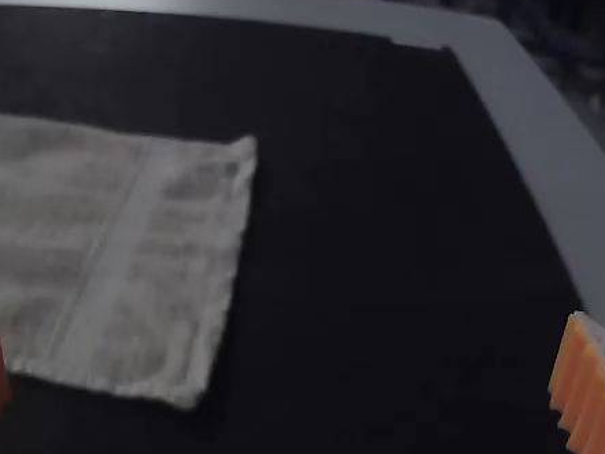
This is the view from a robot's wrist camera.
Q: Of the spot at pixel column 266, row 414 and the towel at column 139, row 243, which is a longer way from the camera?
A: the towel at column 139, row 243
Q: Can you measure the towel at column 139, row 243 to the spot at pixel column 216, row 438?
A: about 0.158 metres
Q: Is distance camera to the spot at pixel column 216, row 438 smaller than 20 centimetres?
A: no
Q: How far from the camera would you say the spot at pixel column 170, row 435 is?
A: about 0.334 metres
